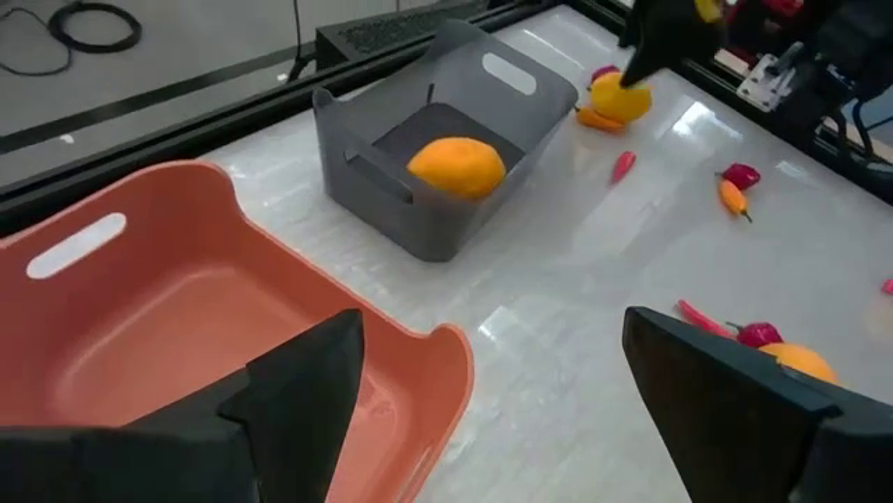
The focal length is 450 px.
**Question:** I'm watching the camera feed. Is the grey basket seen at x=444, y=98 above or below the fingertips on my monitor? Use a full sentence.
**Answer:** The grey basket seen at x=444, y=98 appears above the fingertips in the shot.

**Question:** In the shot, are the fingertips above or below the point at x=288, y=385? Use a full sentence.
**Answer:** In the shot, the fingertips are above the point at x=288, y=385.

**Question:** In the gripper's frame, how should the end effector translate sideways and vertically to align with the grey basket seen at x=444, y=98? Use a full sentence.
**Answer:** The in-plane displacement from the gripper axis to the grey basket seen at x=444, y=98 amounts to 18 millimetres to the left and 50 millimetres up.

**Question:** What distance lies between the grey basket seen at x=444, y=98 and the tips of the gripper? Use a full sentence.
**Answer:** The separation between the fingertips and the grey basket seen at x=444, y=98 measures 384 millimetres.

